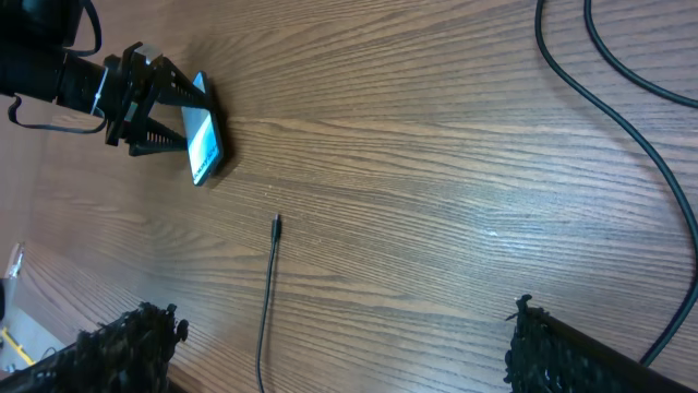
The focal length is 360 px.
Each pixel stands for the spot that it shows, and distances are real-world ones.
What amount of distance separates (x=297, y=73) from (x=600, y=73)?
0.308 metres

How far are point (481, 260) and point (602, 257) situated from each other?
0.085 meters

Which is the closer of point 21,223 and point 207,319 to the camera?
point 207,319

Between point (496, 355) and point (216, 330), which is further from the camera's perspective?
point (216, 330)

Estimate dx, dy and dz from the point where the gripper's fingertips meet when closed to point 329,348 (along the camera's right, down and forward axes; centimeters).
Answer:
(-1.6, 12.3, 26.6)

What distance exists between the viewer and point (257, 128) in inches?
17.93

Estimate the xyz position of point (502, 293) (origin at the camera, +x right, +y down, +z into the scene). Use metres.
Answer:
(0.128, 0.081, 0.288)

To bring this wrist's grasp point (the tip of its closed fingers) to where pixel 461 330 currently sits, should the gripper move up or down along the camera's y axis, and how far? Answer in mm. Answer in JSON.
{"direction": "down", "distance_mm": 81}

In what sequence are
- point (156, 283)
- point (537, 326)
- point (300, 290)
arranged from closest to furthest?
1. point (537, 326)
2. point (300, 290)
3. point (156, 283)

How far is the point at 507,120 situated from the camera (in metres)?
0.303

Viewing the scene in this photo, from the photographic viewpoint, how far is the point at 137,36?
647mm

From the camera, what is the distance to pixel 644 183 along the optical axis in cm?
25.1

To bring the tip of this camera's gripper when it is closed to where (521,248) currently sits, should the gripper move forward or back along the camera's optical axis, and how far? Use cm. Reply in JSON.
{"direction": "forward", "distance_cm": 19.0}

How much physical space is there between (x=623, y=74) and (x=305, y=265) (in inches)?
12.94

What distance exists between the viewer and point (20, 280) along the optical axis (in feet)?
2.531

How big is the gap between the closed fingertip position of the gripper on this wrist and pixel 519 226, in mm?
240

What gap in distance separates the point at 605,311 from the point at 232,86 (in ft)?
1.574

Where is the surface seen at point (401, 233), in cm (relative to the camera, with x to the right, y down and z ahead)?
(5.3, 3.7, 33.9)

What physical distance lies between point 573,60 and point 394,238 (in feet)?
0.695

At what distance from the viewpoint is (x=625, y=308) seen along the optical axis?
0.811 feet

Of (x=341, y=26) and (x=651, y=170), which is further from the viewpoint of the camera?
(x=341, y=26)

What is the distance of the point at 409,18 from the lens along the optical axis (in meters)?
0.364

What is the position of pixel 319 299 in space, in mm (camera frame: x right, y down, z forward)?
(-29, 111, 375)

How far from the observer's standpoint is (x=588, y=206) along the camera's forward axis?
26.6 centimetres

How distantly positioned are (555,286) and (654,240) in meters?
0.071

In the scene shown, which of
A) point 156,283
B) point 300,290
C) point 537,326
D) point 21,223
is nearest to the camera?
point 537,326

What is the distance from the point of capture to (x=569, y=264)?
267 mm
